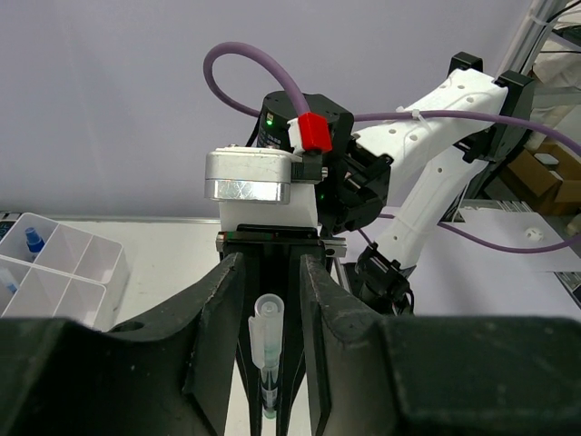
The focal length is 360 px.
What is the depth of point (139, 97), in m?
0.654
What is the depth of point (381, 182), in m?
0.331
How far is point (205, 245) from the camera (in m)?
0.746
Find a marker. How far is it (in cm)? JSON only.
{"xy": [34, 242], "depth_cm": 55.7}
